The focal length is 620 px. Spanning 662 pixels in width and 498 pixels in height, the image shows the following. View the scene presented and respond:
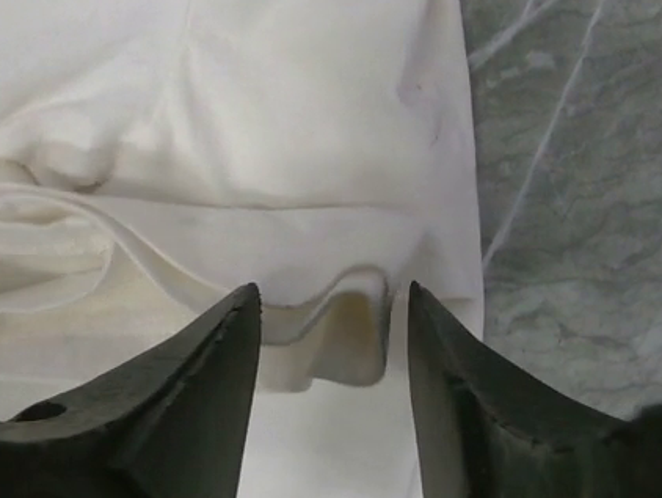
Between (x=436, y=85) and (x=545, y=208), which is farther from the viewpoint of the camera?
(x=545, y=208)

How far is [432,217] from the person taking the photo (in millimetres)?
171

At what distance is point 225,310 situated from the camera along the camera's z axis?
12.5cm

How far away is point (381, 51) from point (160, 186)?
71mm

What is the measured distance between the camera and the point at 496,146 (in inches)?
7.39

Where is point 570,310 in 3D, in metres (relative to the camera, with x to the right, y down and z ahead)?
(0.081, 0.021, 0.207)

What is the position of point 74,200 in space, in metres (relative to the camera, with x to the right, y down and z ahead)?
(-0.067, -0.013, 0.163)

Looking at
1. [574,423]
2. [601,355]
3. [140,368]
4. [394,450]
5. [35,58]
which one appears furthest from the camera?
[601,355]

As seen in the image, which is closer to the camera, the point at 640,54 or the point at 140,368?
the point at 140,368

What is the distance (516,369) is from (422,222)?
81 mm

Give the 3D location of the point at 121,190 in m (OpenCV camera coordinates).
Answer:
(-0.058, -0.016, 0.172)

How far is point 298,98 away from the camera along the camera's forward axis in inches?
6.51

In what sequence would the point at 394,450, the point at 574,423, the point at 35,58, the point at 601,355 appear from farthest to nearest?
1. the point at 601,355
2. the point at 394,450
3. the point at 35,58
4. the point at 574,423

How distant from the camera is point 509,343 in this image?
20.9 cm

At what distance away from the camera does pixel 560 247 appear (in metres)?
0.199

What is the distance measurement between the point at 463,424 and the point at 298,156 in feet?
0.358

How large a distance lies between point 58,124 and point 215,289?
2.39 inches

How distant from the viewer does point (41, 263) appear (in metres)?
0.167

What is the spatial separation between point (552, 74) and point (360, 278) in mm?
86

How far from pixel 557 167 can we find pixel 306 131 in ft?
0.268

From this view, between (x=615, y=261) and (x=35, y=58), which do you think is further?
(x=615, y=261)

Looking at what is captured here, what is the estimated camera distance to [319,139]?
16.8 centimetres

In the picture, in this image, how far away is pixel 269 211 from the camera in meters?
0.170
